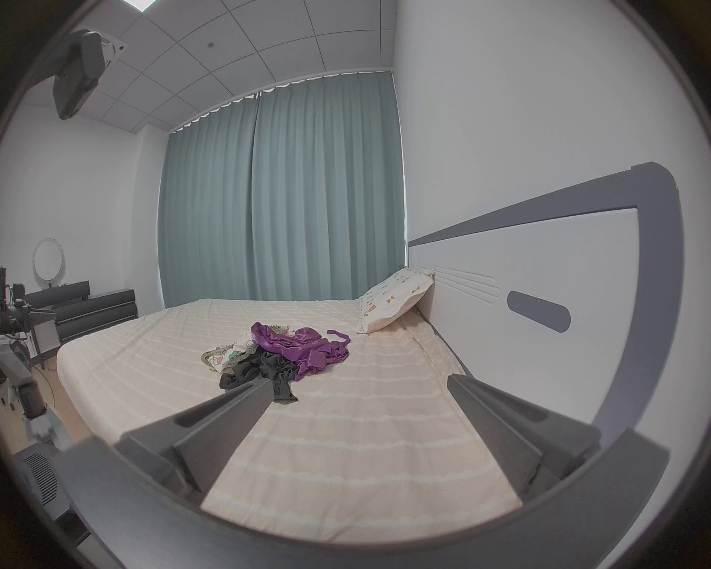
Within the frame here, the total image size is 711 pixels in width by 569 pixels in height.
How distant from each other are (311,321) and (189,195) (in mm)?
2461

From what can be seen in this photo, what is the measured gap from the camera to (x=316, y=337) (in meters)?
0.674

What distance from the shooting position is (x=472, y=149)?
0.414 m

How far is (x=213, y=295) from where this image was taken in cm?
204.6

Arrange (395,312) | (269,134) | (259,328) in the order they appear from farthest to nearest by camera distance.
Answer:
(269,134) > (395,312) > (259,328)

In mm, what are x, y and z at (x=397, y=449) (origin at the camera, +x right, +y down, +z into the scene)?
(82, 314, 294)

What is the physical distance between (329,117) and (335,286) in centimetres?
178.8

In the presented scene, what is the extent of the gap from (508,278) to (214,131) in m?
3.204

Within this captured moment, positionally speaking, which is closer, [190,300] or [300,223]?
[300,223]

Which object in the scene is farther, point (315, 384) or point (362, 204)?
point (362, 204)

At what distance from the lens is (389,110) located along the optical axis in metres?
1.536

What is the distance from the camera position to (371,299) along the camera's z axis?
3.942ft

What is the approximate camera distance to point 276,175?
175.5 centimetres

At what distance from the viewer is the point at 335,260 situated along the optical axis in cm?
185.2

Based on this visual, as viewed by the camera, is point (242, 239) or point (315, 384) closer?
point (315, 384)

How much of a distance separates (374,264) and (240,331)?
4.344 ft

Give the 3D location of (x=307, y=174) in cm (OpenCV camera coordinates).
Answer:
(-47.0, -110.4, 173.2)

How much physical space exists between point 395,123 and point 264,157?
4.632 feet

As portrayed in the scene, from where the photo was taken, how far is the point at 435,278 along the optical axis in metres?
0.815

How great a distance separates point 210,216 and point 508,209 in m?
2.662

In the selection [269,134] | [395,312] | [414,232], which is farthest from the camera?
[269,134]

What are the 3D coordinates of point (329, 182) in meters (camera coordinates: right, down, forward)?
(-0.245, -1.000, 1.730)

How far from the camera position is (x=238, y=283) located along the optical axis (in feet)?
6.409
